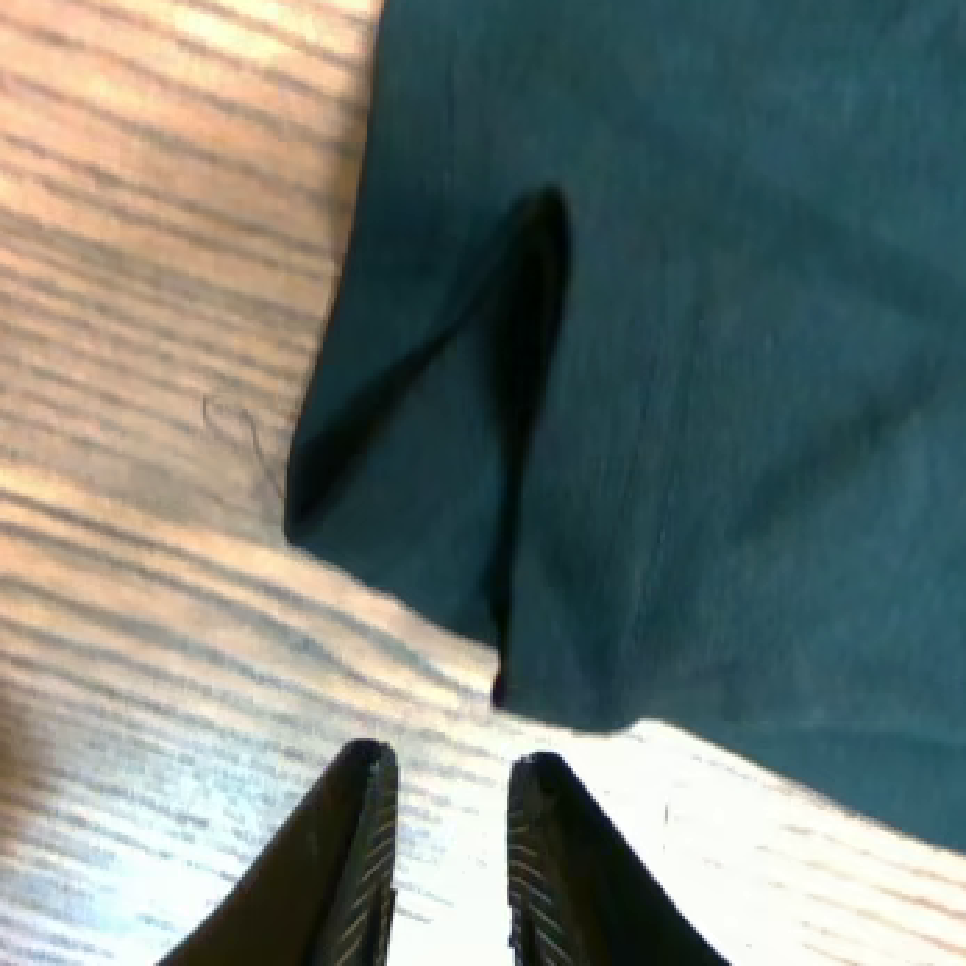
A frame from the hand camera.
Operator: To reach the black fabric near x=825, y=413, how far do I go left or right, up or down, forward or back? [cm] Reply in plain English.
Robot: 6.3cm to the right, 1.3cm up and 7.2cm forward, relative to the hand.
